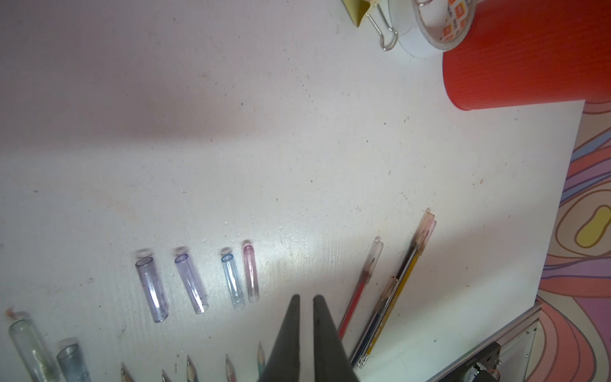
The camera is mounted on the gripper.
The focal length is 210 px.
Q1. The white table @ column 231, row 165 from the capped red pencil @ column 360, row 287, distance? [cm] Leave out the unit.
A1. 19.1

Q2. Work out how far the white table @ column 231, row 165 is from the camera's viewpoint. [cm] Leave out the unit.
A2. 16.6

Q3. For this image, determine the depth of the spot at pixel column 251, row 200. [cm] Leave out the unit.
A3. 17.8

Q4. Can you see whether the capped red pencil @ column 360, row 287 or the spot at pixel column 551, row 311 is farther from the camera?
A4. spot at pixel column 551, row 311

Q5. Am I right that the spot at pixel column 412, row 294 is closer to the camera than the spot at pixel column 137, row 145, or not?
A5. nope

